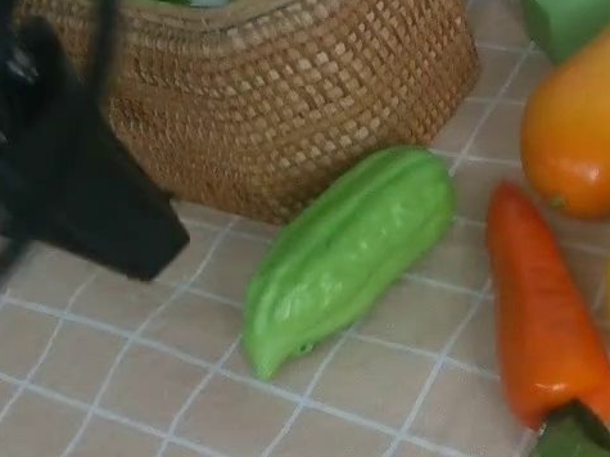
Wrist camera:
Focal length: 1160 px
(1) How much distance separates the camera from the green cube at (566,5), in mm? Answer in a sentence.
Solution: In camera coordinates, the green cube at (566,5) has a depth of 572 mm.
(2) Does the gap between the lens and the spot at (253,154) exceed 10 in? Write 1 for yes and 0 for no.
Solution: 1
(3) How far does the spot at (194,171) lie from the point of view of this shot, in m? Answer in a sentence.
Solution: The spot at (194,171) is at a depth of 0.582 m.
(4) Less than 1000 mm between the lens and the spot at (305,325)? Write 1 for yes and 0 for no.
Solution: 1
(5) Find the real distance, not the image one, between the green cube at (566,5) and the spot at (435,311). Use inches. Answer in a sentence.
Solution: A string stretched from the green cube at (566,5) to the spot at (435,311) would measure 6.7 in.
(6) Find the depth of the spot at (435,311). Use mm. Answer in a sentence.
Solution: The distance from the camera to the spot at (435,311) is 510 mm.
